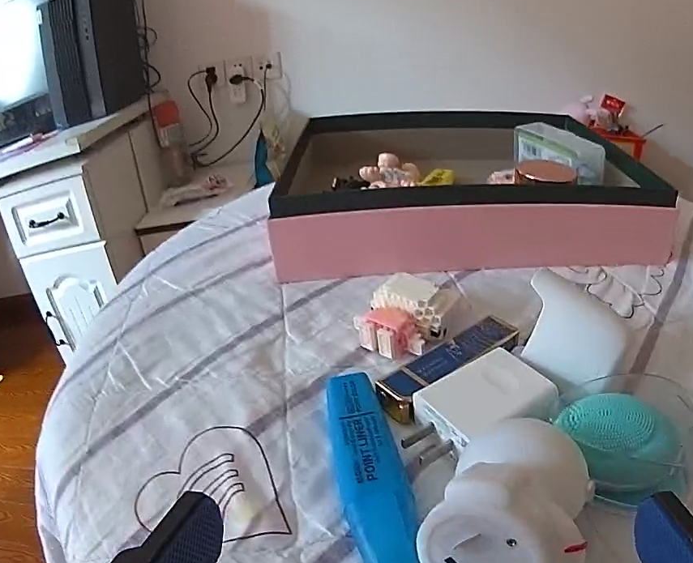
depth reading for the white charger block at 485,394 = 8 inches.
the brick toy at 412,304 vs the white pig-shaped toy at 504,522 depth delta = 6 inches.
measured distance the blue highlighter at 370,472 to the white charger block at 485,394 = 2 inches.
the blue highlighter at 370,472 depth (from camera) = 7 inches.
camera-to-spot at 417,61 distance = 55 inches.
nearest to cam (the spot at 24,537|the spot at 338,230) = The spot at 338,230.
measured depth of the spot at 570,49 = 52 inches.
